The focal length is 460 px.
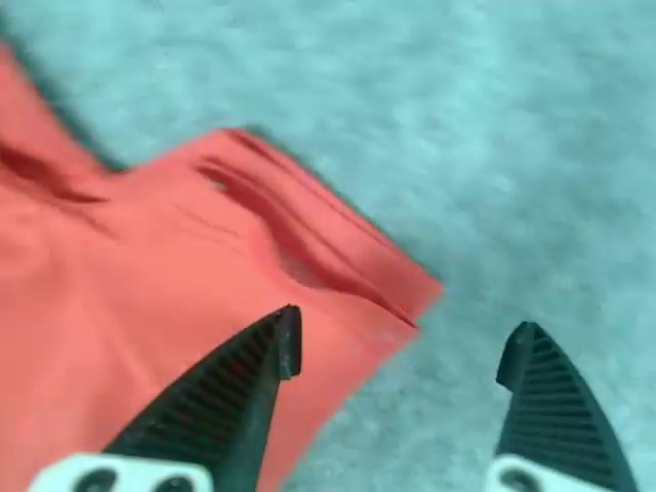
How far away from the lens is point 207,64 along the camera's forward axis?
14.9cm

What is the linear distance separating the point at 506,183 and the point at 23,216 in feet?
0.563

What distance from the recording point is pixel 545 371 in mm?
100

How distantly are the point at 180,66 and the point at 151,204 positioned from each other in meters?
0.046

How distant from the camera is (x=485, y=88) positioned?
0.542ft

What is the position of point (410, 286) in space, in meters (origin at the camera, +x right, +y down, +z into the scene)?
(0.035, 0.018, 0.185)

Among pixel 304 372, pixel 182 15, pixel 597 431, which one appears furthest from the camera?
pixel 304 372

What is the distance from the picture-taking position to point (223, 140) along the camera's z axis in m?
0.155

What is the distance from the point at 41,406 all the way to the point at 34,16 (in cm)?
13.9

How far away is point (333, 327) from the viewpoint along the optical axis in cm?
18.5

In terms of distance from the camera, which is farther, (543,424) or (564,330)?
(564,330)

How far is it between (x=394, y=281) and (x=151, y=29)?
0.397 feet

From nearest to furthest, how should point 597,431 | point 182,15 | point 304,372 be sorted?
point 597,431 < point 182,15 < point 304,372

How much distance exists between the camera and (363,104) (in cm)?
16.0

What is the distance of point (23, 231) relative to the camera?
157 millimetres

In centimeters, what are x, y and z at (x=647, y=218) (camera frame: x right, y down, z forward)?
(13.4, -0.9, 19.3)

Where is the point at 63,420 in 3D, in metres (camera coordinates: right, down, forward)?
(-0.102, 0.071, 0.184)

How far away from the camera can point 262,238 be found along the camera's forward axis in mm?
168

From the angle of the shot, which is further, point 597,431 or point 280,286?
point 280,286

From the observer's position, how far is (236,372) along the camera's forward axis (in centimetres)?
10.3

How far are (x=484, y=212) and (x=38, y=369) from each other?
0.180 meters

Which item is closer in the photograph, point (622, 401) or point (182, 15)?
point (182, 15)
